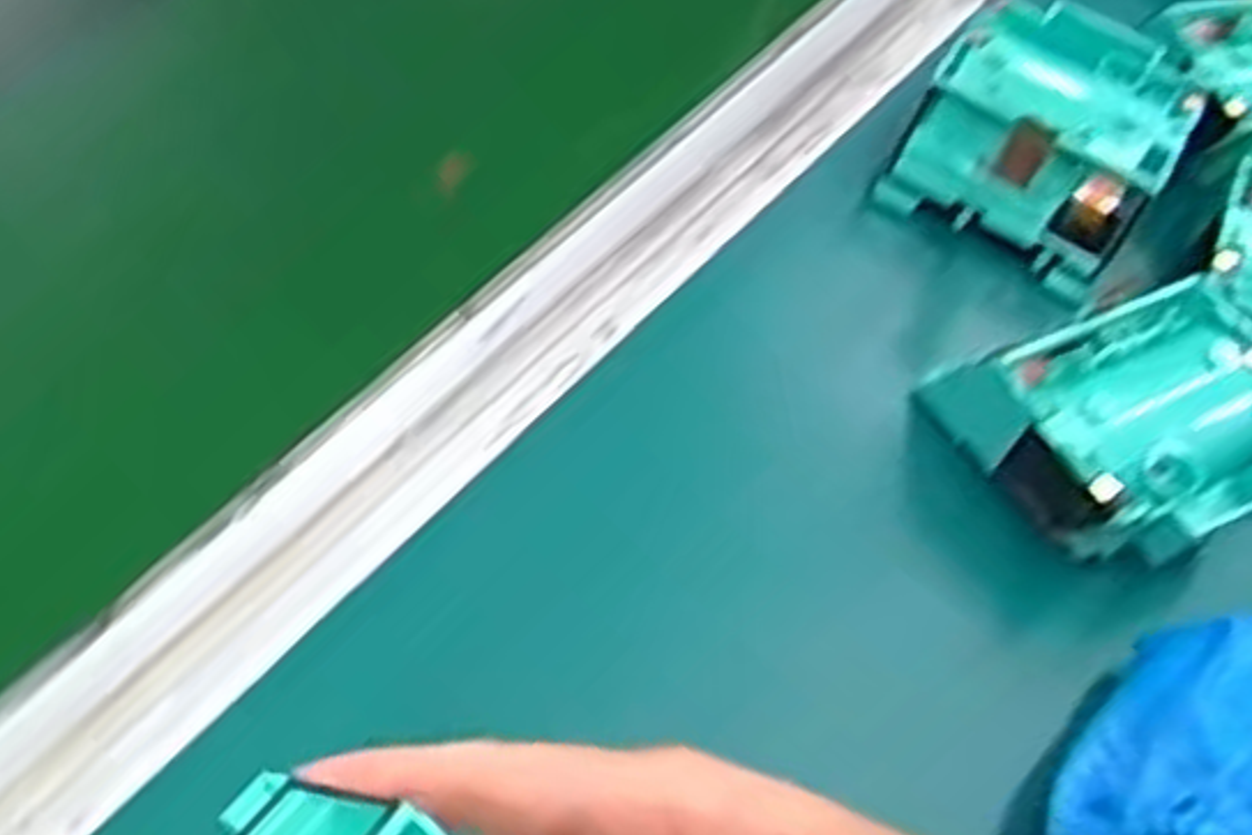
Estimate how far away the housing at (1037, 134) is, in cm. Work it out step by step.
Edges: (1163, 44), (1043, 284)
Physical size: about 8.5 cm
Size in pixels = sqrt((1163 - 1043)^2 + (284 - 44)^2) = 268 px
Focal length: about 1480 px
Distance = focal length * physical size / size in pixels = 1480 * 8.5 / 268 = 46.9 cm
